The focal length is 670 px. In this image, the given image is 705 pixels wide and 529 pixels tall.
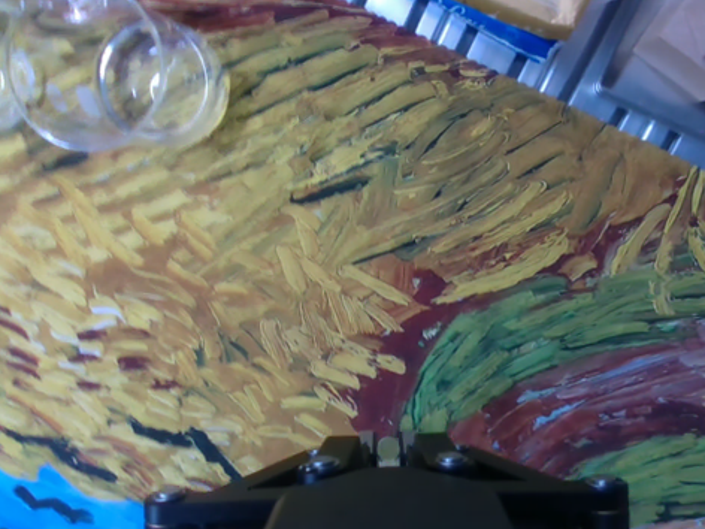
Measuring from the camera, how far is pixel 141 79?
49.5cm

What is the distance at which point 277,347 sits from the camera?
52.1cm

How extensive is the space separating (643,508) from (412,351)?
211 millimetres

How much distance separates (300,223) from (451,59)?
0.160 meters

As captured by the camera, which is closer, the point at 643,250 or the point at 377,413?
the point at 643,250

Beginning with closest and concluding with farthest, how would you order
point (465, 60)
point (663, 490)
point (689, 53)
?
point (689, 53) → point (465, 60) → point (663, 490)

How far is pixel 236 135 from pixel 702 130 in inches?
12.87

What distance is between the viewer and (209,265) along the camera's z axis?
0.518 meters

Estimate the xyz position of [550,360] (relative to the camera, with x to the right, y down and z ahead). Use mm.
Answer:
(147, 72, 494)

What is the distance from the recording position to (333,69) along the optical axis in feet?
1.577

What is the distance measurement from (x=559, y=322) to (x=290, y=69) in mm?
267

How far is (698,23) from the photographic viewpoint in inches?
14.17

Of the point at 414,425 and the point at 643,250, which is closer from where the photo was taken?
the point at 643,250

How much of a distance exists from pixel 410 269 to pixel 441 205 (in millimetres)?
53

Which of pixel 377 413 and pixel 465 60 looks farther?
pixel 377 413

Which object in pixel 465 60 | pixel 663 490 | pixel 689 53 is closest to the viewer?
pixel 689 53

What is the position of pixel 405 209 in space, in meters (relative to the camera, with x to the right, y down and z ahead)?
(0.039, -0.040, 0.491)

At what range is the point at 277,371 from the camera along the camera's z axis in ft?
1.721

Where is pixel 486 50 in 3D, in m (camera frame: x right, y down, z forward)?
(0.093, -0.150, 0.466)

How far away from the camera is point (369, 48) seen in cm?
47.5

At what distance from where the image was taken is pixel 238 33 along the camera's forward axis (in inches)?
19.09

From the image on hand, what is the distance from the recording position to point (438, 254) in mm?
493

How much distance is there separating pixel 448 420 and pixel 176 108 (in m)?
0.303
